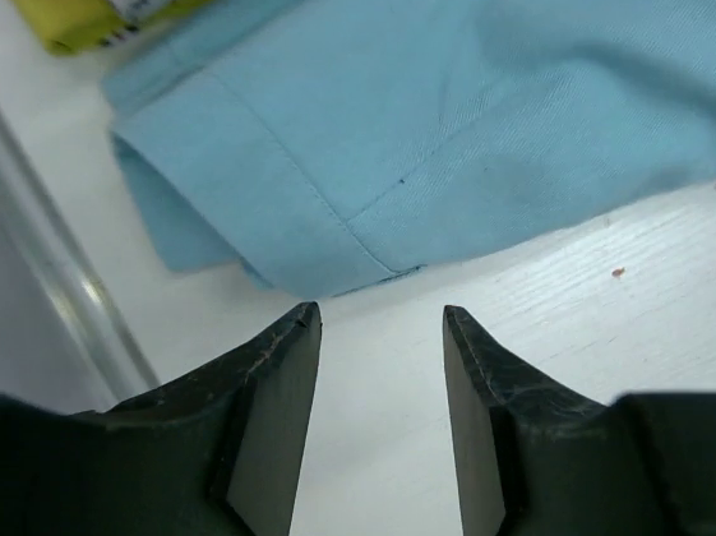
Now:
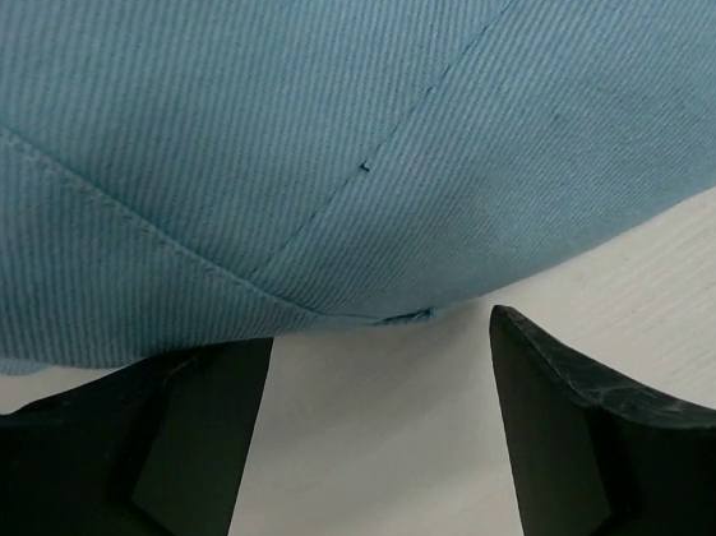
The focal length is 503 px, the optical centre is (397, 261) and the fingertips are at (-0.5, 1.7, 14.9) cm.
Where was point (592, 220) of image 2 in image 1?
[500, 223]
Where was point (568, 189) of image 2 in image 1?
[489, 204]
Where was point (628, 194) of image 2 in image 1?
[519, 214]
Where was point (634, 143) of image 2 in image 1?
[520, 188]
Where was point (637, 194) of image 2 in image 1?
[523, 215]
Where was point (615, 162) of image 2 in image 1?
[512, 195]
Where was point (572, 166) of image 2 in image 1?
[491, 193]
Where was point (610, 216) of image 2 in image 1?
[509, 224]
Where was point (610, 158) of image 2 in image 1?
[509, 193]
